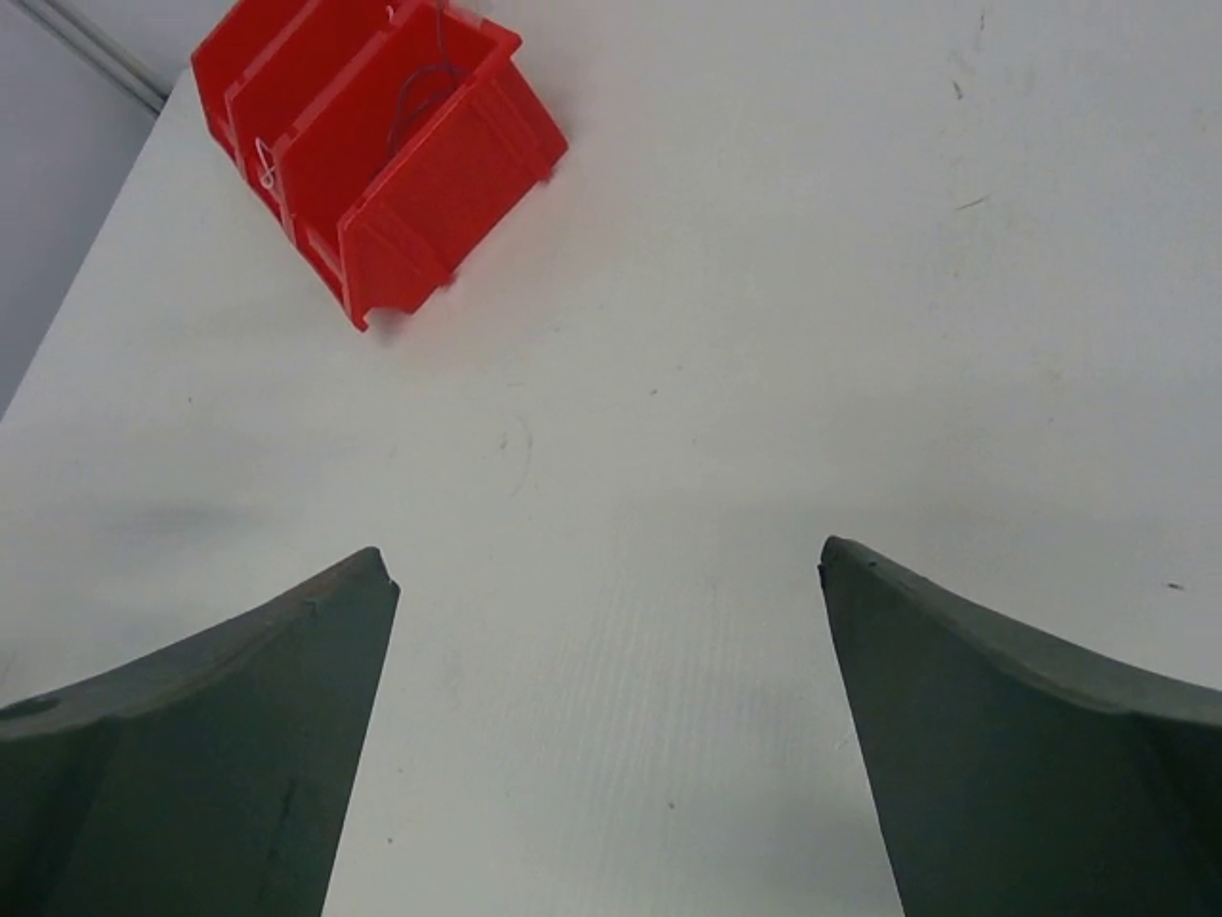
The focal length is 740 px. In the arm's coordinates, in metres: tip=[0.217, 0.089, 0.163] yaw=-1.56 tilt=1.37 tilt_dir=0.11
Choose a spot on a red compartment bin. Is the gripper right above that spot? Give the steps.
Red compartment bin: at (384, 125)
Where the gripper would land: (803, 685)
Gap right in the image ≈ -0.223 m
Gap up in the image ≈ 0.372 m
Image right, in the arm's axes = (cos(yaw), sin(yaw)) = (cos(-1.56), sin(-1.56)) = (0.011, -1.000)
Image up, in the arm's axes = (-sin(yaw), cos(yaw)) = (1.000, 0.011)
Move = gap right × image right + gap up × image up = -0.223 × (0.011, -1.000) + 0.372 × (1.000, 0.011) = (0.370, 0.227) m
Target = tip + move = (0.217, 0.089) + (0.370, 0.227) = (0.587, 0.316) m
Distance to move = √(0.370² + 0.227²) = 0.434 m
Lined up (within 0.02 m)? 0.434 ≥ 0.02, so no
